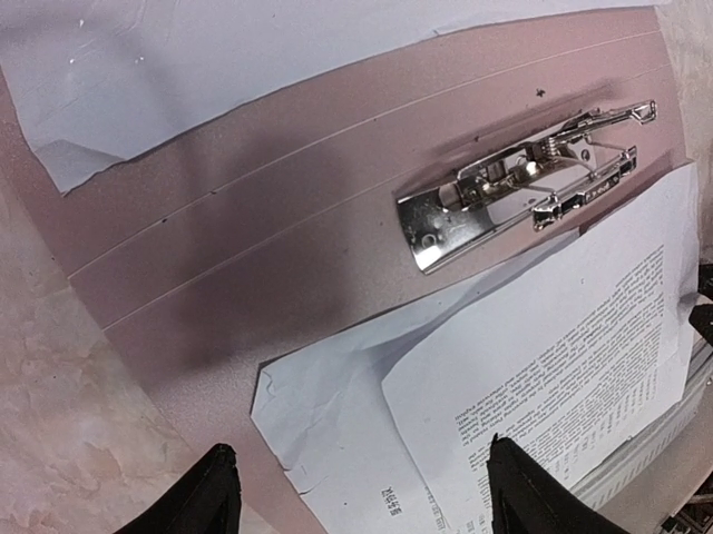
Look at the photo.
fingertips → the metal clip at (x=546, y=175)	0.122 metres.
